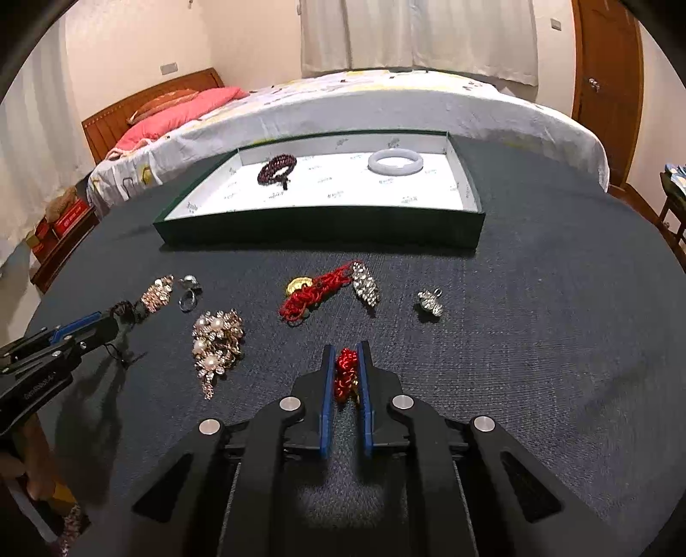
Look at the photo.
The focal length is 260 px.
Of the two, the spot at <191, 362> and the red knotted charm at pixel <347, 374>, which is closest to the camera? red knotted charm at pixel <347, 374>
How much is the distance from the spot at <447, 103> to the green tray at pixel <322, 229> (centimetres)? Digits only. 43.8
